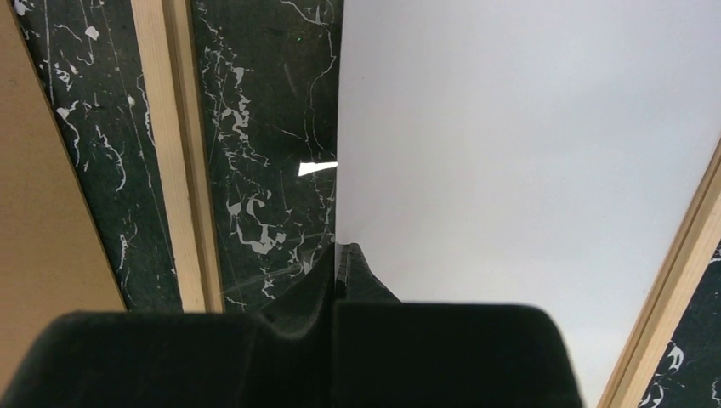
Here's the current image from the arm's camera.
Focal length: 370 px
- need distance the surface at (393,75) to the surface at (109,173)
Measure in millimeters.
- Roughly 179 millimeters.
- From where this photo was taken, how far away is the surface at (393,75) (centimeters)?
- About 20 centimeters.
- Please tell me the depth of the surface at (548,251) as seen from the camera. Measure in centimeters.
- Approximately 25 centimeters.
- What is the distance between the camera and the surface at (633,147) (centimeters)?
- The depth is 22 centimeters.
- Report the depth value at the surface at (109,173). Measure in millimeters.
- It's roughly 221 millimeters from the lens.
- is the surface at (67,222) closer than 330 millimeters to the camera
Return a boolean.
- true
